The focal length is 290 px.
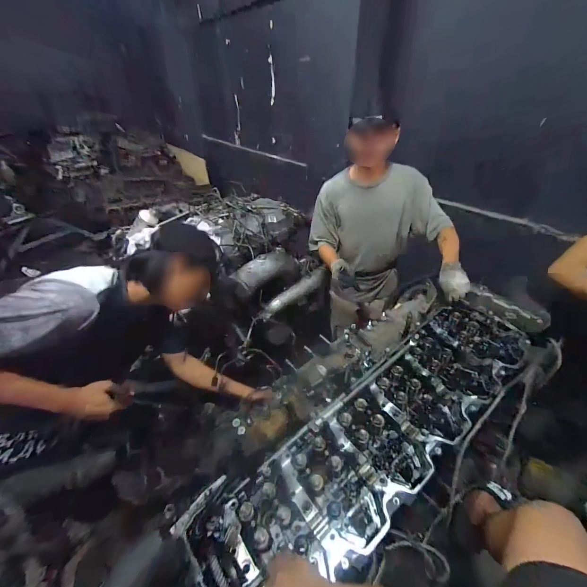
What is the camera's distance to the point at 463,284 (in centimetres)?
97.8

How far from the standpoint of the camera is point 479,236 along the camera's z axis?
3.627 ft

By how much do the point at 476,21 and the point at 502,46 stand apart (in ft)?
0.438

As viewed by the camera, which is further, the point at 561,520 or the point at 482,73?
the point at 482,73

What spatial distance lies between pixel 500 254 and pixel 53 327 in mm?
1361

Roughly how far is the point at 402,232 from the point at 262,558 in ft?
3.971

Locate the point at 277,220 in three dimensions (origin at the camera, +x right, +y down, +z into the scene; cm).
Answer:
(-8.6, -39.7, 155.1)

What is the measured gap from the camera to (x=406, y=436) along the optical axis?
743mm

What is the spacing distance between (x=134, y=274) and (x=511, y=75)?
4.192 feet

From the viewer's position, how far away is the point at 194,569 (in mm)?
567

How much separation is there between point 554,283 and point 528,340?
25.8cm

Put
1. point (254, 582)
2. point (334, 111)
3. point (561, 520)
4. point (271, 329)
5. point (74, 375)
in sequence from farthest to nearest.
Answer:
point (334, 111) → point (271, 329) → point (74, 375) → point (254, 582) → point (561, 520)

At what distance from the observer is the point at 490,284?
1087 millimetres

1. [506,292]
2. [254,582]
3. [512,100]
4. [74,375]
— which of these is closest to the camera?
[254,582]

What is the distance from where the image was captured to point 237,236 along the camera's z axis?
1415 millimetres

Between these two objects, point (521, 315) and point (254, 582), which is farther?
point (521, 315)

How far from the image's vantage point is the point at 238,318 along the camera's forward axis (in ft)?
4.017

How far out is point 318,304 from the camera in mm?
1471

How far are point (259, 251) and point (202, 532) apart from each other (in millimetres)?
1082

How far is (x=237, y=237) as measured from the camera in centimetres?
141.5

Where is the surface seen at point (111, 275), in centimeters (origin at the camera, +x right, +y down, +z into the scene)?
(-44.0, -4.3, 69.0)

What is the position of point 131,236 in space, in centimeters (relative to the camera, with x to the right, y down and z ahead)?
(-73.4, -25.8, 129.4)

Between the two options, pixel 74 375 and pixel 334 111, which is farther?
pixel 334 111
